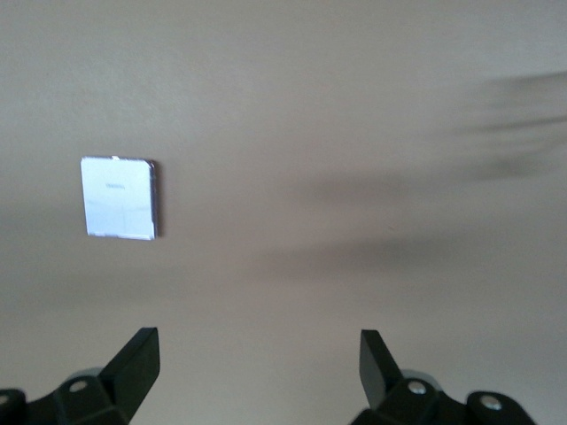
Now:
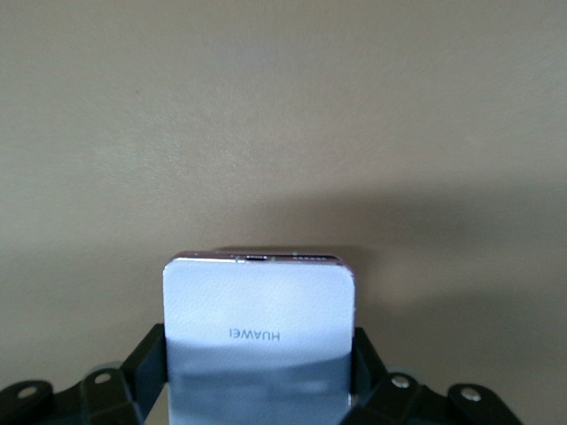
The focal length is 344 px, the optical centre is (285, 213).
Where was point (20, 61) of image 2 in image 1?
out of view
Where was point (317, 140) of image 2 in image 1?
[133, 107]
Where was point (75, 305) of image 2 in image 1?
[22, 180]
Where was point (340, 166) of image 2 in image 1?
[144, 119]
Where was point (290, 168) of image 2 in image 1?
[122, 119]
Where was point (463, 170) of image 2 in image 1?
[197, 124]
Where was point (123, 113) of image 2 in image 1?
[40, 87]
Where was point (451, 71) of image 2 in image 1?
[190, 79]
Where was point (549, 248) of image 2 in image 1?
[234, 161]
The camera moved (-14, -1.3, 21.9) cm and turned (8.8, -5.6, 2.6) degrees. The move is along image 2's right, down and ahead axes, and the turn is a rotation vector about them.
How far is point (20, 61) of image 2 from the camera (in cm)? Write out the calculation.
Match in image 1: out of view, so can't triangulate
Depth by eye: about 17.2 cm
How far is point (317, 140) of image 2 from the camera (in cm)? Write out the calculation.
Match in image 1: (133, 107)
Lens distortion: small
With the camera's turn undone = (133, 107) rotated by (-8.8, 5.6, -2.6) degrees = (173, 171)
Disparity in x = 173 - 317 = -144 px
Pixels from centre = 173 - 285 = -112 px
Depth = (focal length * move right - pixels from centre * move ahead) / disparity = (344 * (-14) - (-112) * 21.9) / (-144) = (-4816 - (-2452.8)) / (-144) = -2363.2 / (-144) = 16.4 cm
